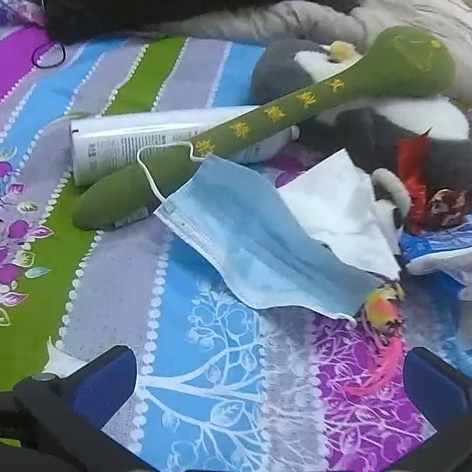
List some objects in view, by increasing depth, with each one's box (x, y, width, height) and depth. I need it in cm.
- white tissue: [43, 340, 46, 38], 24.7 cm
- blue face mask: [154, 155, 227, 165], 34.7 cm
- white tissue: [278, 150, 122, 130], 36.2 cm
- green plush massage hammer: [72, 26, 382, 204], 42.7 cm

